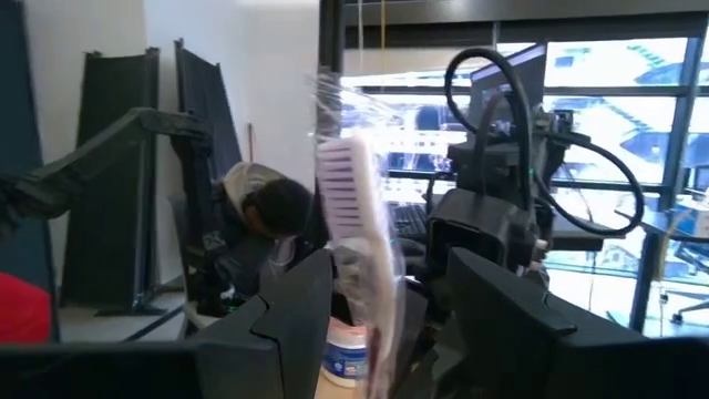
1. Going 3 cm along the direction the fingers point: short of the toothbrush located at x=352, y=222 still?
no
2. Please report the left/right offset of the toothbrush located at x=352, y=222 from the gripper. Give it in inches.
left: 0.5
